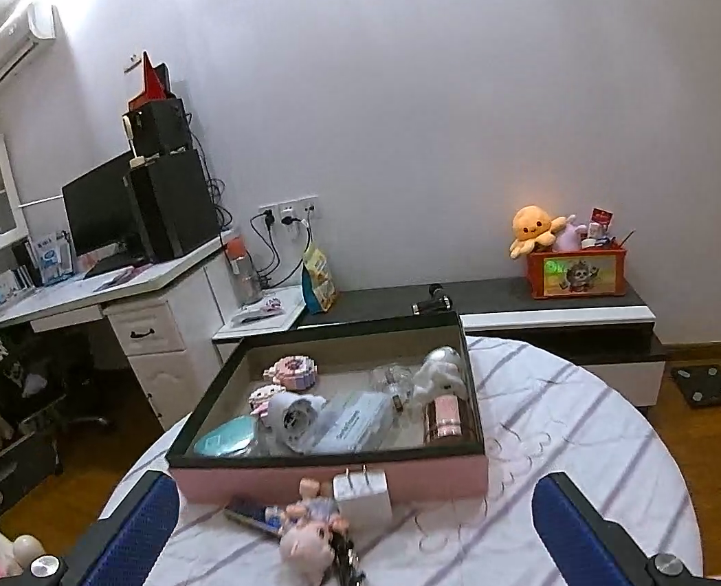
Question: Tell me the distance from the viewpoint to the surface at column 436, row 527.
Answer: It's 28 cm away.

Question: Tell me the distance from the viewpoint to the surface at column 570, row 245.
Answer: It's 124 cm away.

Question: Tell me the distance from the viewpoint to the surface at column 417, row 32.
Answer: It's 126 cm away.

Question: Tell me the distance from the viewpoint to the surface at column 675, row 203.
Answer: It's 124 cm away.

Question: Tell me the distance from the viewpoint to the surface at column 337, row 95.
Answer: It's 141 cm away.

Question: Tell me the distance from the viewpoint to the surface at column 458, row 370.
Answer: It's 41 cm away.

